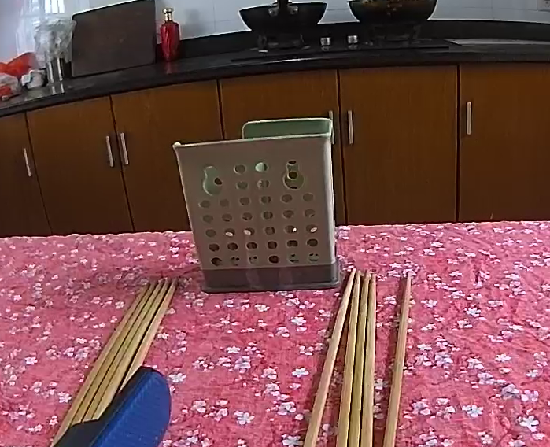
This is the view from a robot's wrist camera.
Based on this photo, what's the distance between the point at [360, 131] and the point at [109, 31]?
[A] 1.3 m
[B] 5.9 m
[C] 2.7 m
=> A
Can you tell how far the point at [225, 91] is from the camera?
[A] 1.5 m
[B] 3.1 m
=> A
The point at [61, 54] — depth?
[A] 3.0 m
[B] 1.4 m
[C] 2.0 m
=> C
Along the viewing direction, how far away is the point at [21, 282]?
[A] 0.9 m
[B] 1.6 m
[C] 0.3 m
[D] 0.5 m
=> D
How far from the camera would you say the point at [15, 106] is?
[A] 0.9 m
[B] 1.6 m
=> B
